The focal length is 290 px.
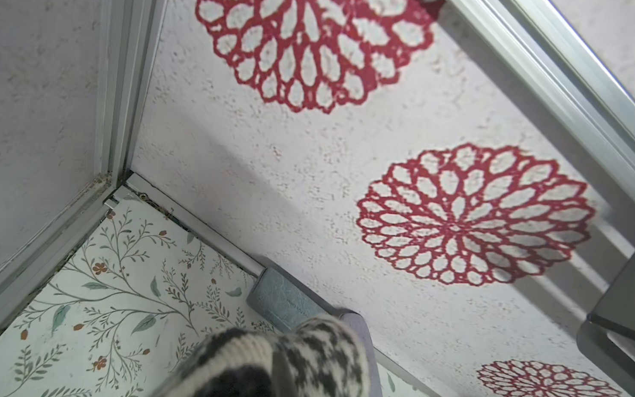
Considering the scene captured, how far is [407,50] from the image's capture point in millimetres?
239

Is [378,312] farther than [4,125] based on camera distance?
Yes

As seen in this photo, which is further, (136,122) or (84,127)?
(136,122)

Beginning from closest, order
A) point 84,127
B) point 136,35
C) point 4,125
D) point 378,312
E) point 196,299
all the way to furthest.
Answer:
point 4,125, point 136,35, point 84,127, point 196,299, point 378,312

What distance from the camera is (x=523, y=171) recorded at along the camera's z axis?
0.28 m

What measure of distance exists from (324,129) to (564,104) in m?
0.18

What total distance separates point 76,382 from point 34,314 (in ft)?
0.28

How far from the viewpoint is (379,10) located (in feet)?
0.74

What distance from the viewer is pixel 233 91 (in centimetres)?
29.7

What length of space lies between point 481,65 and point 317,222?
0.764ft

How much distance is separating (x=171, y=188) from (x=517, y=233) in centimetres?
44.4

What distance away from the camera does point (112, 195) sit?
385mm

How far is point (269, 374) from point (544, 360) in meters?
0.53

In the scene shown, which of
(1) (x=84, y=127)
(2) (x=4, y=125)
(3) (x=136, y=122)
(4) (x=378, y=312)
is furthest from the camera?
(4) (x=378, y=312)

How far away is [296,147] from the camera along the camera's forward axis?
32.4cm

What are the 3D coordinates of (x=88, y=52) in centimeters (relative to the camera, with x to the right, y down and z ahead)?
(-22.1, -13.2, 24.9)

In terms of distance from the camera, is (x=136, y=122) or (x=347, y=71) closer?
(x=347, y=71)

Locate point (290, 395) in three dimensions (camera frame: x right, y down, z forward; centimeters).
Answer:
(-0.7, 4.6, 7.1)

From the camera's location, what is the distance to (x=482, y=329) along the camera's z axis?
1.486 ft

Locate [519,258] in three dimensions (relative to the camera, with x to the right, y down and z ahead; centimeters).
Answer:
(21.6, 6.2, 35.4)

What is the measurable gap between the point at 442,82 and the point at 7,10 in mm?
312

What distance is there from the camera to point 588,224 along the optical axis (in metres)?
0.30

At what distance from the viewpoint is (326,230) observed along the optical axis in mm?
400
